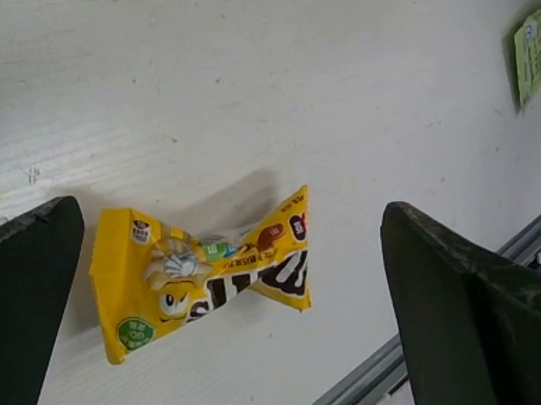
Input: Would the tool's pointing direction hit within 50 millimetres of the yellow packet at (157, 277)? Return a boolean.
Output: false
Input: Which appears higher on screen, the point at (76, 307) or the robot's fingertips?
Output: the robot's fingertips
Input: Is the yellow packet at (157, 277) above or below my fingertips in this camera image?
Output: below
